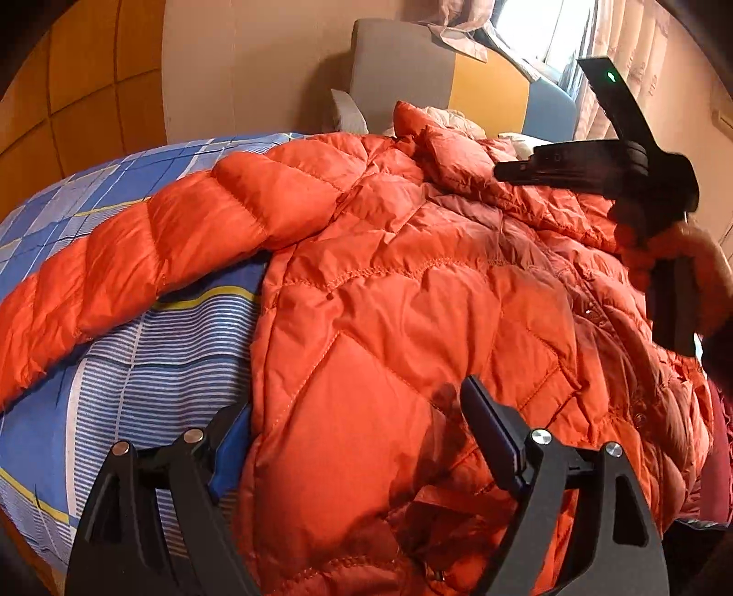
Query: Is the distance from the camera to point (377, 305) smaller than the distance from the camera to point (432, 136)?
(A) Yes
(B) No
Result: A
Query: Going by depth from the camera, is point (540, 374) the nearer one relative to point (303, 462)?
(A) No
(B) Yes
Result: A
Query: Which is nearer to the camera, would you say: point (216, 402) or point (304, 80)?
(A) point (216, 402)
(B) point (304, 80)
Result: A
